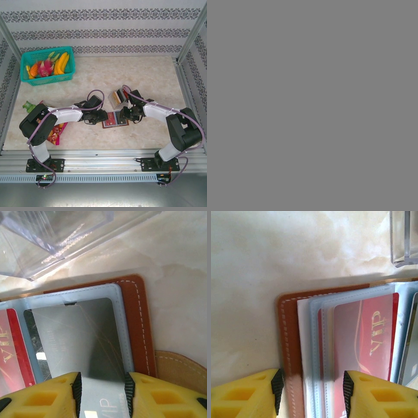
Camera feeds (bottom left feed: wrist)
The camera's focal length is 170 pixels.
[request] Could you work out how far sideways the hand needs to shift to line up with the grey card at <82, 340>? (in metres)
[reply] 0.013 left
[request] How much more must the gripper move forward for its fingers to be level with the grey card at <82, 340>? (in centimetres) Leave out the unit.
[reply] 1.6
